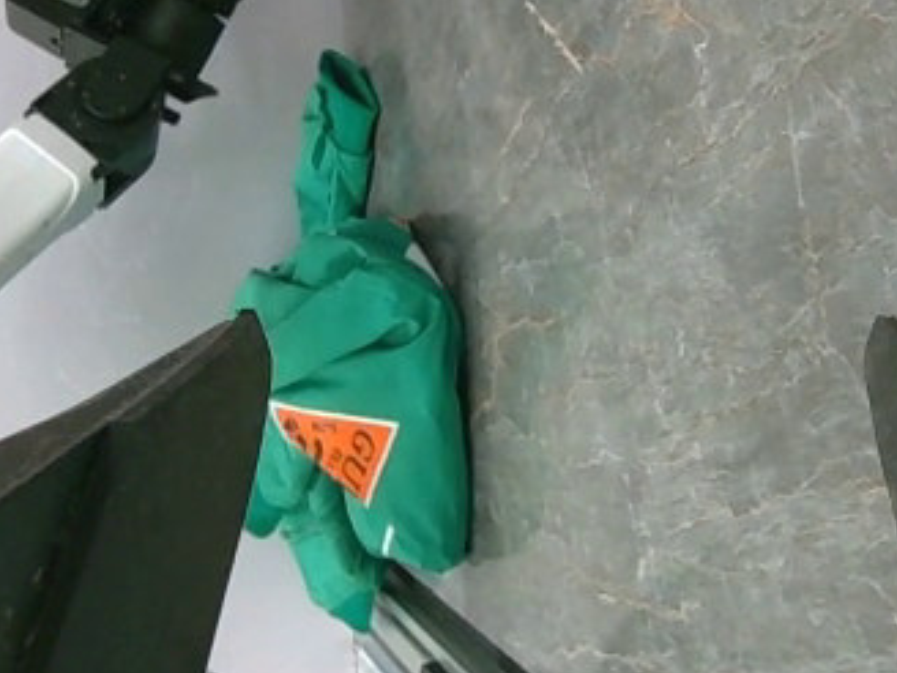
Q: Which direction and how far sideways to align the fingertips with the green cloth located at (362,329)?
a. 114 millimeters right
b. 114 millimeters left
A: b.
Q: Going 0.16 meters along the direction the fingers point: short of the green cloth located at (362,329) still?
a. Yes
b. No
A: a.
